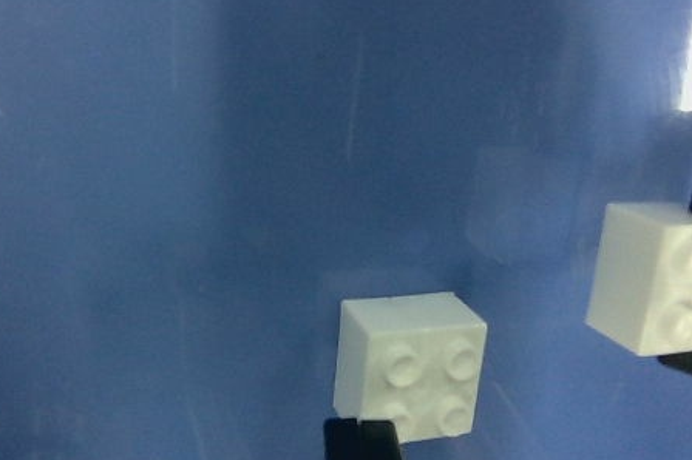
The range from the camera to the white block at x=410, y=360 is 17.2 cm.
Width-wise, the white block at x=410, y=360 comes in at 3.6 cm.
